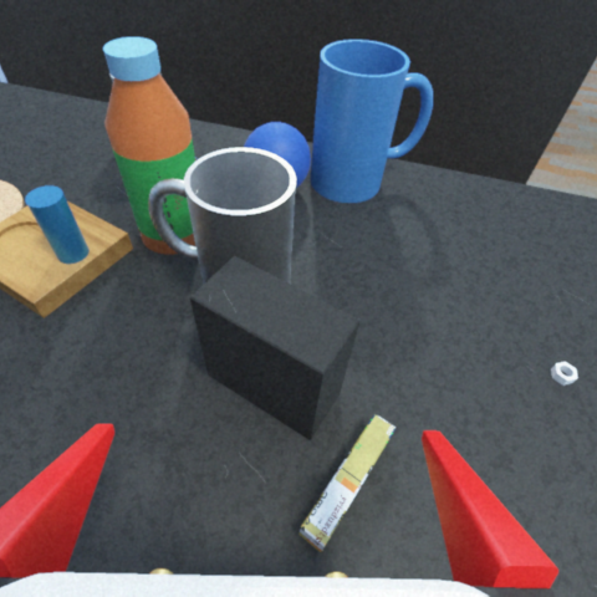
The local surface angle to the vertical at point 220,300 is 90 deg.
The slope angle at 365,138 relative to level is 90 deg.
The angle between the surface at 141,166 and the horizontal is 90 deg.
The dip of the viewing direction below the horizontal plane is 51 deg.
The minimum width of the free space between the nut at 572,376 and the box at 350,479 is 5.0 inches.
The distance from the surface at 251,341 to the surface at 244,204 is 5.1 inches.
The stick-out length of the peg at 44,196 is 2.1 inches.
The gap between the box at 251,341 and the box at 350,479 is 0.9 inches.
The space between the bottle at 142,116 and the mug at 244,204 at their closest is 0.4 inches.
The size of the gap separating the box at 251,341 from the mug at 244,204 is 0.5 inches.
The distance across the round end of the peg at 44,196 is 0.9 inches.
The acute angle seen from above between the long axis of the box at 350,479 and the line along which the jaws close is 54 deg.
